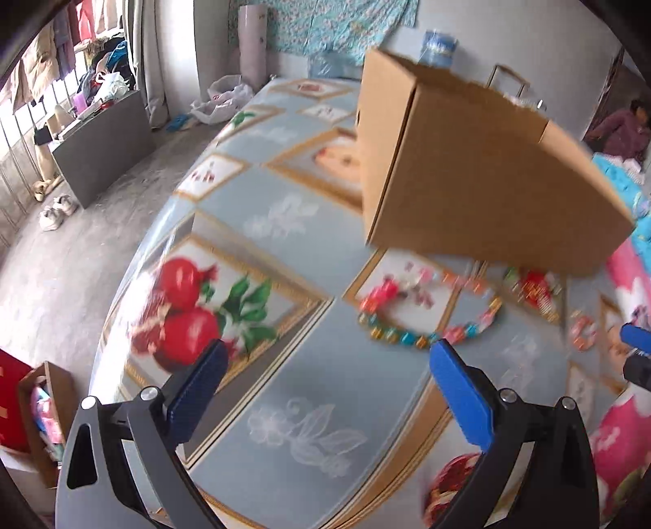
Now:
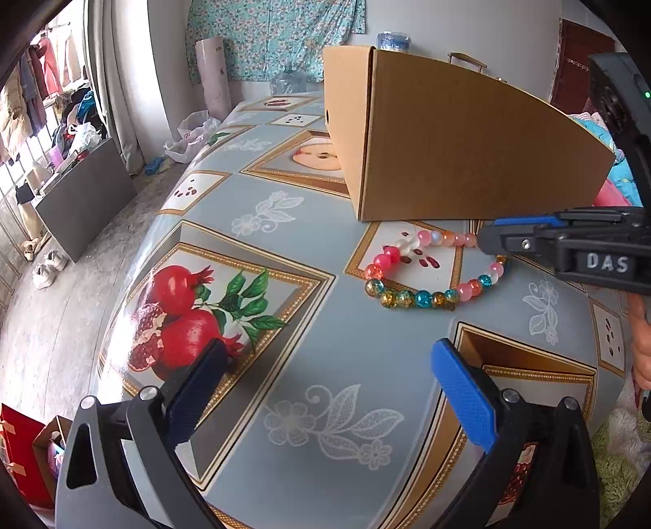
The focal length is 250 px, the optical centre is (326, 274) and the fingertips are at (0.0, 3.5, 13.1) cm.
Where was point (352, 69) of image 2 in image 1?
[389, 94]
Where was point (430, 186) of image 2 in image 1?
[443, 227]
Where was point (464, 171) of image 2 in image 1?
[479, 219]
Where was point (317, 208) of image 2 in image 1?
[330, 221]
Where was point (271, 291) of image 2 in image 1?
[272, 301]
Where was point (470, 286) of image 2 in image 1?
[455, 332]
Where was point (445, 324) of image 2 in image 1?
[423, 364]
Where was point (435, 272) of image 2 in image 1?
[426, 312]
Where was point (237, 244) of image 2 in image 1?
[246, 246]
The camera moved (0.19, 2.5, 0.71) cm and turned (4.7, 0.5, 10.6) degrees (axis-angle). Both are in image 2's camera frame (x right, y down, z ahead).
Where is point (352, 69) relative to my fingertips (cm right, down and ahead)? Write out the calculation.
In image 1: (389, 94)
Lens distortion: too large to triangulate
Estimated depth ≈ 11.2 cm
Right of the camera ≈ 1.6 cm
Down from the camera ≈ -12.2 cm
From the fingertips = (right, down, depth) - fingertips = (1.6, -12.2, 11.2) - (0.0, 3.5, 13.1) = (1.6, -15.7, -1.9) cm
If I closed now, would that point be between the fingertips? no
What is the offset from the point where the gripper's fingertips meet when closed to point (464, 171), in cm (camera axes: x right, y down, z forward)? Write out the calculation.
In image 1: (479, 219)
Lens distortion: too large to triangulate
Estimated depth ≈ 13.6 cm
Right of the camera ≈ 9.0 cm
Down from the camera ≈ -6.7 cm
From the fingertips = (right, down, depth) - fingertips = (9.0, -6.7, 13.6) - (0.0, 3.5, 13.1) = (9.0, -10.2, 0.5) cm
If I closed now, would that point be between the fingertips? no
